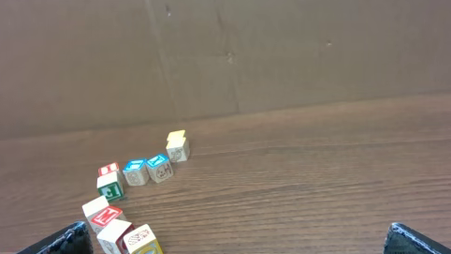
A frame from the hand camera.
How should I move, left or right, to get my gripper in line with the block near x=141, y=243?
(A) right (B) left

B

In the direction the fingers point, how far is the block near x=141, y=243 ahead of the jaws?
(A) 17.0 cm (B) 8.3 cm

A

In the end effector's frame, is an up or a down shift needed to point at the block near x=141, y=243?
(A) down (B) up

A

